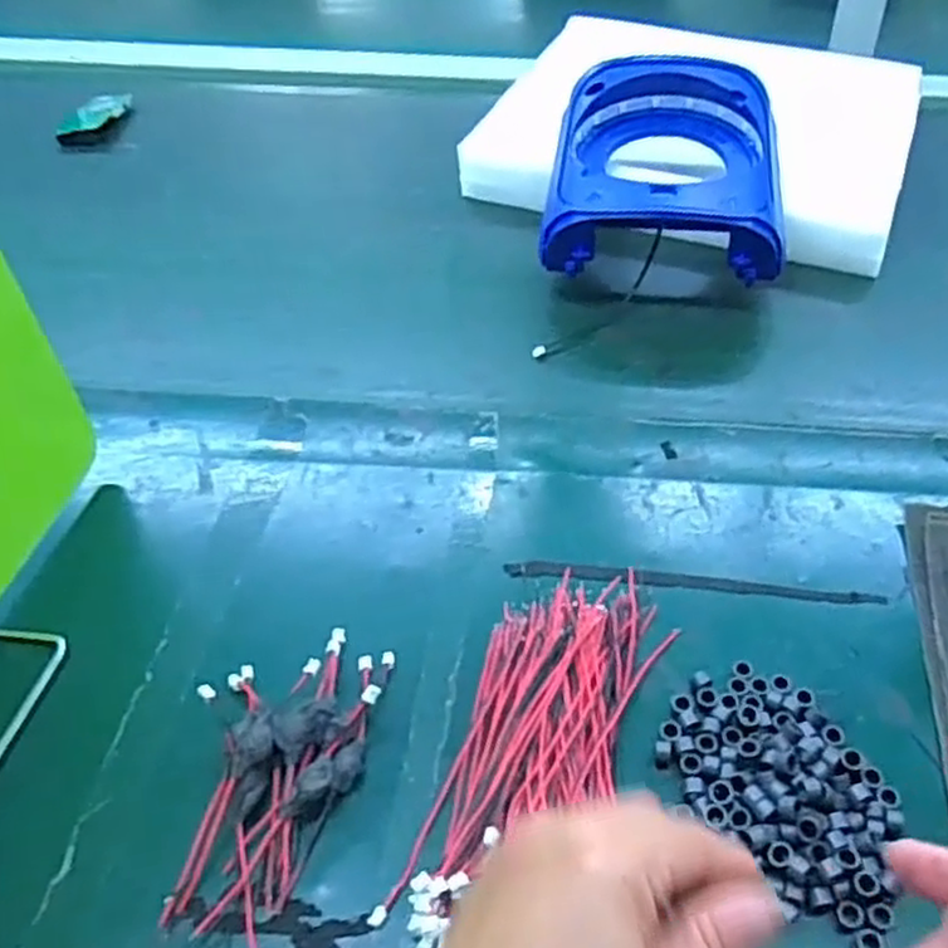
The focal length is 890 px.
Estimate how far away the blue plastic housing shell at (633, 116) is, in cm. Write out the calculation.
Endpoints: (544, 207), (782, 207)
Actual size ≈ 18.1 cm
Apparent size = 782 − 544 = 238 px
Distance = focal length × actual size ÷ apparent size = 890 × 18.1 ÷ 238 = 67.7 cm
